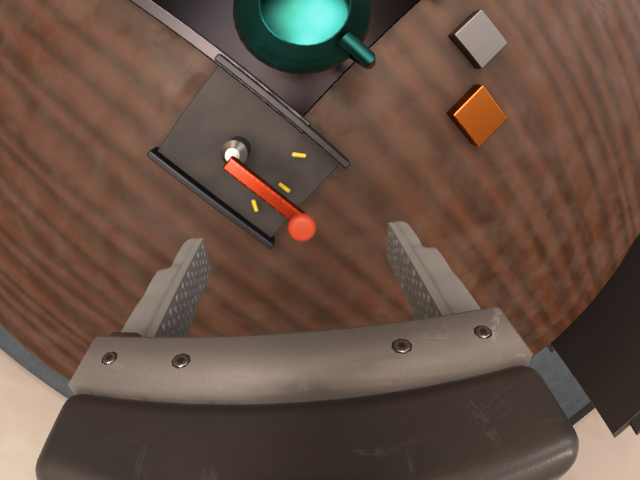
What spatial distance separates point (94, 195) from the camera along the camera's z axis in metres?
0.335

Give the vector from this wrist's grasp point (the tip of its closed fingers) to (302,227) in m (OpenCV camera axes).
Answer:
(-0.003, -0.014, 0.115)

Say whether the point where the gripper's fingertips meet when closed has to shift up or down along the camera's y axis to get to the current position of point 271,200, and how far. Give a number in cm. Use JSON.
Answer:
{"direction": "up", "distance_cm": 3.8}

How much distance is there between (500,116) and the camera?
30.3cm

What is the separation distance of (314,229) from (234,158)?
0.300 ft

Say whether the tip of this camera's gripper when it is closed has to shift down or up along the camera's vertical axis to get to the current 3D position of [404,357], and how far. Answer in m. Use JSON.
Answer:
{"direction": "down", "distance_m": 0.022}

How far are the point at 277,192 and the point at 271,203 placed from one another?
11 millimetres

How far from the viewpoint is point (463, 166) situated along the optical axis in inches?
13.71

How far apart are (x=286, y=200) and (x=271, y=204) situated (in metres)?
0.014

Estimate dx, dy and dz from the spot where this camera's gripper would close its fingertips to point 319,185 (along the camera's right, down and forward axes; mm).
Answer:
(11, -61, 178)

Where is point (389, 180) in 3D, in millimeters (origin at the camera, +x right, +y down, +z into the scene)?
(76, -65, 352)

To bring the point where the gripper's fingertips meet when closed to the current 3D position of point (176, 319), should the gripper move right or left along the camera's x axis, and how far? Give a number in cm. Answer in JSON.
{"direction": "left", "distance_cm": 4.1}

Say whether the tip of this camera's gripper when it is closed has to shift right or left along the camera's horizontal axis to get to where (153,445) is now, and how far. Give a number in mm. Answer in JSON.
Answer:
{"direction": "left", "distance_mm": 19}

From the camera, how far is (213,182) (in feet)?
1.090

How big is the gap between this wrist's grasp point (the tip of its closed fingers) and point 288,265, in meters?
0.234

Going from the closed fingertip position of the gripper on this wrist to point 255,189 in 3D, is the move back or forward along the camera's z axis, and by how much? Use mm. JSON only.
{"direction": "forward", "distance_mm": 114}

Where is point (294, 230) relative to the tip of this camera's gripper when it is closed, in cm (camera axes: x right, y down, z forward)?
(-1.0, -1.2, 11.6)

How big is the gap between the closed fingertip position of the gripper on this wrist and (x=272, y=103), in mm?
184

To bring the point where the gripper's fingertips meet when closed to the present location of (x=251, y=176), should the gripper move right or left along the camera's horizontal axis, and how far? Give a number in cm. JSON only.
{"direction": "left", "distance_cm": 4.6}

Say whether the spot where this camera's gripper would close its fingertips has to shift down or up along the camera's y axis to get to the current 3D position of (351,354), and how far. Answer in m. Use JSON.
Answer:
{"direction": "down", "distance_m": 0.021}
